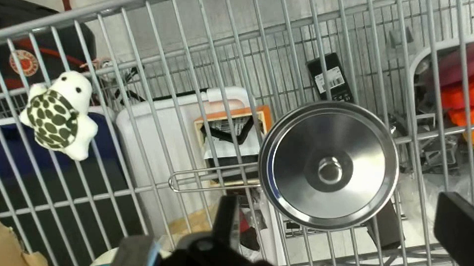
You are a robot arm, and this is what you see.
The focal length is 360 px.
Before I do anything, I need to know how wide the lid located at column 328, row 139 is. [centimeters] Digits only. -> 10.8
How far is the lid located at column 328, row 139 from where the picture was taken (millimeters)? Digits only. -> 277
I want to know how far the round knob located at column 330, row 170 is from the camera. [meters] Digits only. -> 0.281
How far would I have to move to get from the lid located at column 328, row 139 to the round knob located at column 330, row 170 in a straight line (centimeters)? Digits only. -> 2.4
